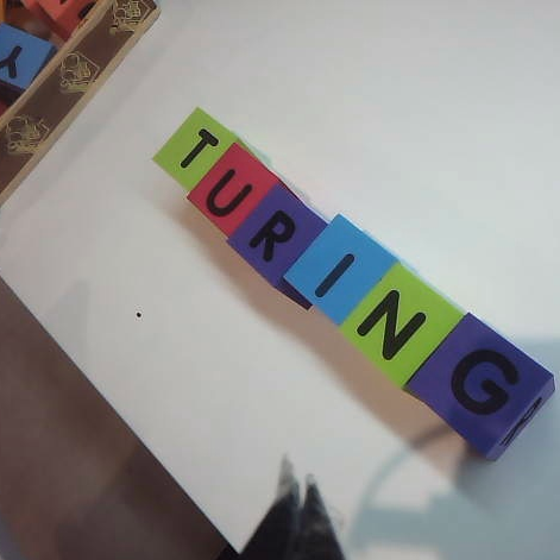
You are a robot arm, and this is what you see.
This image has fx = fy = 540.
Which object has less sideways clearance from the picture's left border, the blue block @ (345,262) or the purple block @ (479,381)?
the blue block
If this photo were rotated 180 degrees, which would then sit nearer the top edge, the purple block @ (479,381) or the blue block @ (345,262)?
the purple block
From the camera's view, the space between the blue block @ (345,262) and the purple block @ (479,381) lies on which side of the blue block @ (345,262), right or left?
right
